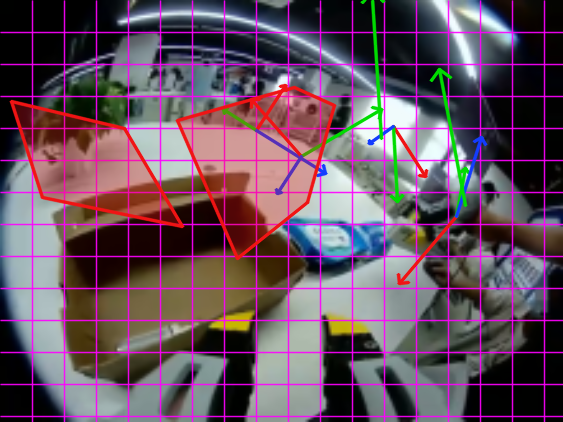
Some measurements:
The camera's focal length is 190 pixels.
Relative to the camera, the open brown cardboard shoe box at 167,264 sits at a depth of two hundred thirty-three millimetres.
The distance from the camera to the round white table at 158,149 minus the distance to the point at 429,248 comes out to one hundred sixty-six millimetres.
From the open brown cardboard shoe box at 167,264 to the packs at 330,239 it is two hundred ninety-six millimetres.
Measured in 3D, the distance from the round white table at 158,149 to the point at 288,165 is four hundred ninety-nine millimetres.
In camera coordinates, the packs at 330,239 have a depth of three hundred sixty-one millimetres.
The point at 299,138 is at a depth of three thousand sixty-eight millimetres.
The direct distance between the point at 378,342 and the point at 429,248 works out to two hundred fifteen millimetres.
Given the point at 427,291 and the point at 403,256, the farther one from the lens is the point at 403,256.
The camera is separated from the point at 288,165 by seven hundred ten millimetres.
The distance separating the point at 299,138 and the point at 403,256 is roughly three thousand eighty millimetres.
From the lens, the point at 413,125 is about three thousand one hundred sixty-three millimetres away.
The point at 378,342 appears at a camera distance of two hundred sixty millimetres.
